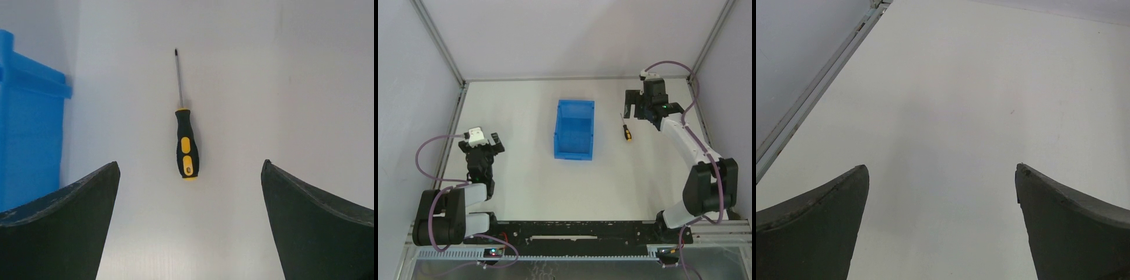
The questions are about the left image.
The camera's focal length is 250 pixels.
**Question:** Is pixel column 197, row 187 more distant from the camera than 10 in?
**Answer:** yes

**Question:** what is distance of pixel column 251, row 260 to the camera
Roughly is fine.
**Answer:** 31 cm

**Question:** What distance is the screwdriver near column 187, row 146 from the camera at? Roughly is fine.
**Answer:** 29 cm

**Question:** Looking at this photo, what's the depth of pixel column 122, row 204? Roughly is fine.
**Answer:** 32 cm

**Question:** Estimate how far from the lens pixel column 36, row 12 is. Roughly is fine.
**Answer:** 32 cm

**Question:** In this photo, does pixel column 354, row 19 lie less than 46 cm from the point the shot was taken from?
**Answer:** yes

